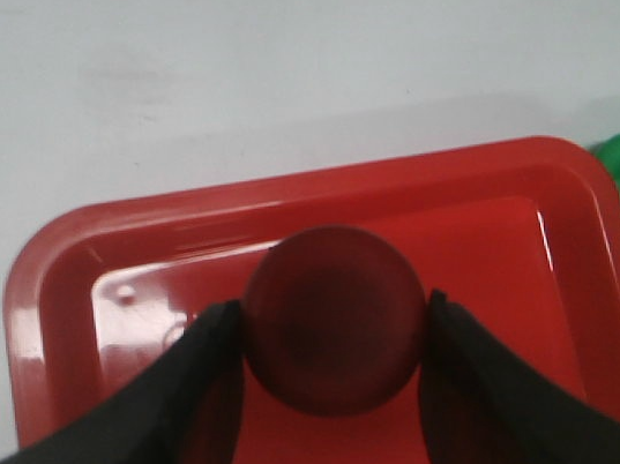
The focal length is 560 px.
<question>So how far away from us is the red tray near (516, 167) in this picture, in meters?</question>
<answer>Approx. 0.264m</answer>
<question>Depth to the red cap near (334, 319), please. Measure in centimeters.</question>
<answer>Approx. 11.2cm</answer>
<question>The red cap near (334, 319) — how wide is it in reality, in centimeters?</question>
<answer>Approx. 3.7cm</answer>
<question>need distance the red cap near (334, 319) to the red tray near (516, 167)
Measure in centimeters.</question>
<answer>Approx. 17.9cm</answer>
